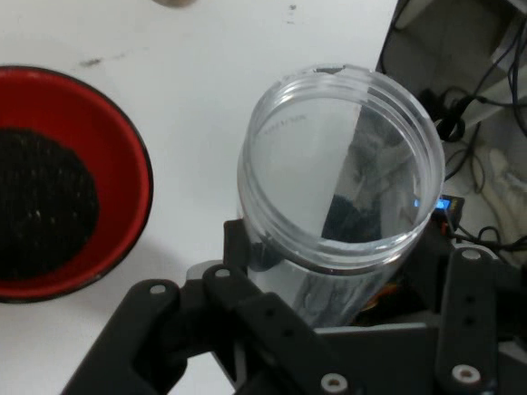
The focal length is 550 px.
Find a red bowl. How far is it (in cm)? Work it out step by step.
Position in the image: (131, 155)
Edge pixels: (49, 71), (49, 298)
Apparent size = 298 − 71 = 227 px
True size ≈ 14.9 cm
Depth = focal length × true size / apparent size = 550 × 14.9 / 227 = 36.1 cm
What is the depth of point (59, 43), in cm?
44.2
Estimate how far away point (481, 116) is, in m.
0.845
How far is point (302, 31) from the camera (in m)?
0.550
